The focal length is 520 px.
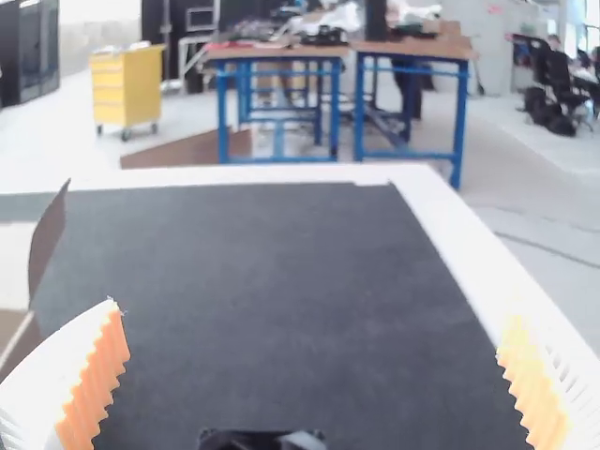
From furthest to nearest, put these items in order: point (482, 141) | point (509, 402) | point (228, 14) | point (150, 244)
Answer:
point (228, 14), point (482, 141), point (150, 244), point (509, 402)

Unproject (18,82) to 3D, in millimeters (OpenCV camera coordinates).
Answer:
(-3814, -2038, 5491)

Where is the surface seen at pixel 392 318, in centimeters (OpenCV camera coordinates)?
(9.2, 8.8, 54.6)

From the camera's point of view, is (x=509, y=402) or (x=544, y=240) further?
(x=544, y=240)

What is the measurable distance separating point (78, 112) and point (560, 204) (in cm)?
500.6

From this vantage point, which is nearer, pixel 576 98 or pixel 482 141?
pixel 482 141

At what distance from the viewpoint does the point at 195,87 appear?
5962 millimetres

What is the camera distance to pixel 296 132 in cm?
438.8

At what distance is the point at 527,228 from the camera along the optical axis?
293.1 cm

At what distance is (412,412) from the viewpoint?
0.405 m

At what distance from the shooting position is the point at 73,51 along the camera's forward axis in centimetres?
628.5

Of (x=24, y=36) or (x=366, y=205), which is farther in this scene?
(x=24, y=36)

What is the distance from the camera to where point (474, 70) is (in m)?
6.490

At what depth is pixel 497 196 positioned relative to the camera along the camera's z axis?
11.322 ft

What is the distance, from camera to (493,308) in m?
0.572

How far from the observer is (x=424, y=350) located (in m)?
0.489

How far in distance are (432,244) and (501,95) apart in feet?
21.653

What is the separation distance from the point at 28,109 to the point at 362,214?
21.123 ft

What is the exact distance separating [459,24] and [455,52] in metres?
0.272

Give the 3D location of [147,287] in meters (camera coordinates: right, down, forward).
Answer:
(-0.194, 0.062, 0.602)

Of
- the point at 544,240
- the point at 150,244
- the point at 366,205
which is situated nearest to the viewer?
the point at 150,244

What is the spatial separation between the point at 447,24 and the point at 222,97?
1395 millimetres

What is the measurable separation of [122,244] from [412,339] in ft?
1.459
